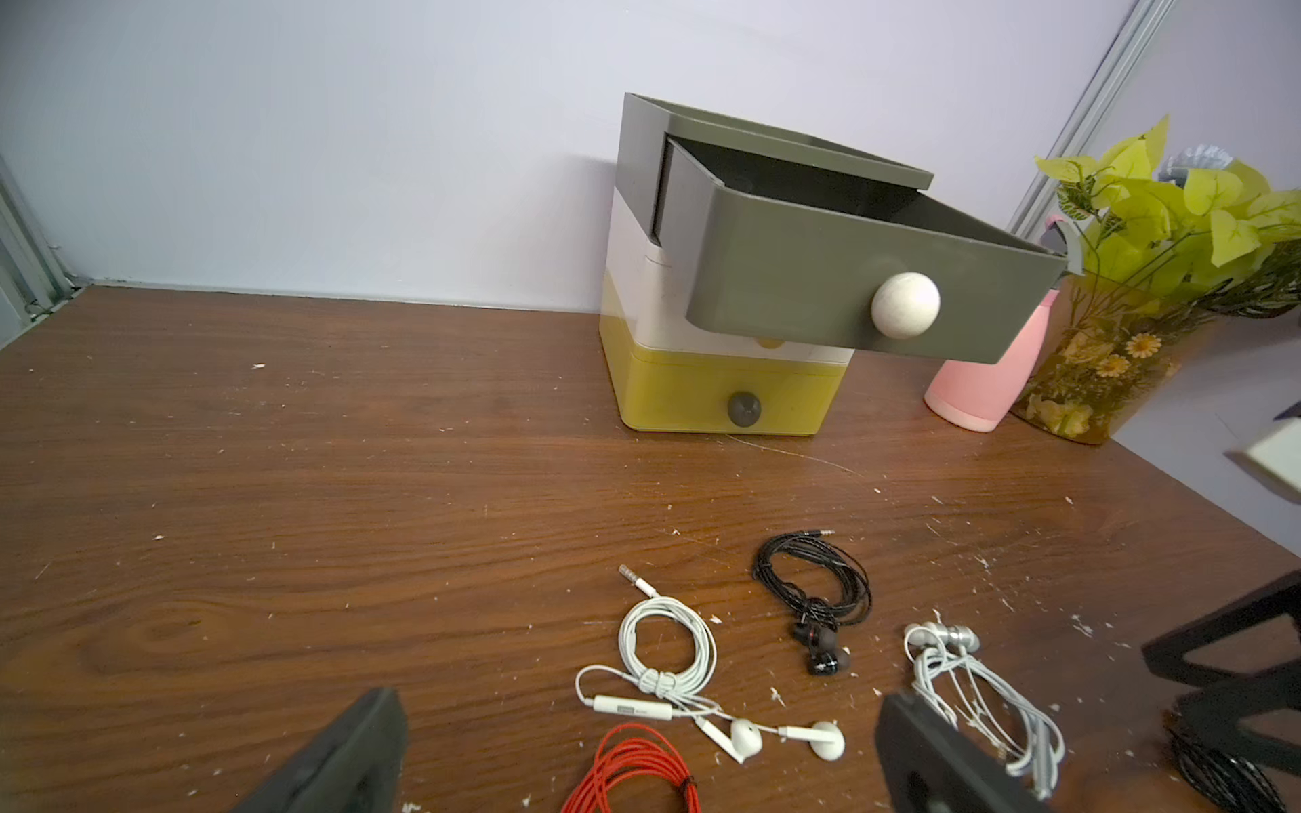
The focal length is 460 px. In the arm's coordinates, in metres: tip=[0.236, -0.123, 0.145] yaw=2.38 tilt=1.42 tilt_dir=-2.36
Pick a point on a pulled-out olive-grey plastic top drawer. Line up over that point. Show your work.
Pulled-out olive-grey plastic top drawer: pixel (788, 283)
Going straight down, the gripper lands: below the picture
Offset right in the picture ≈ 0.060 m
Offset up in the picture ≈ 0.172 m
Picture right, in the arm's axes = (cos(yaw), sin(yaw)) = (cos(2.38), sin(2.38)) = (-0.724, 0.690)
Picture up, in the arm's axes = (-sin(yaw), cos(yaw)) = (-0.690, -0.724)
Move = offset right × picture right + offset up × picture up = 0.060 × (-0.724, 0.690) + 0.172 × (-0.690, -0.724) = (-0.162, -0.083) m
Target = tip + move = (0.236, -0.123) + (-0.162, -0.083) = (0.074, -0.206) m
Length of the move = √((-0.162)² + (-0.083)²) = 0.182 m
Lined up to begin with (within 0.02 m)? 0.182 ≥ 0.02, so no
